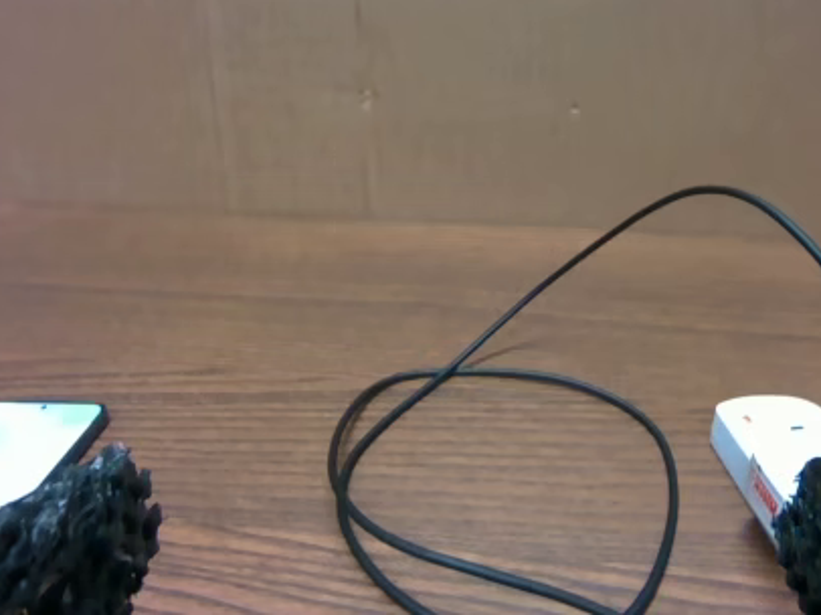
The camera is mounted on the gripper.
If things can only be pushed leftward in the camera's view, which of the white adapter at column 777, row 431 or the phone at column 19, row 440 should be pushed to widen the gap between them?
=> The phone
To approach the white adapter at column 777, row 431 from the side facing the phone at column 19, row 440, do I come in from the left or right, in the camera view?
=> Left
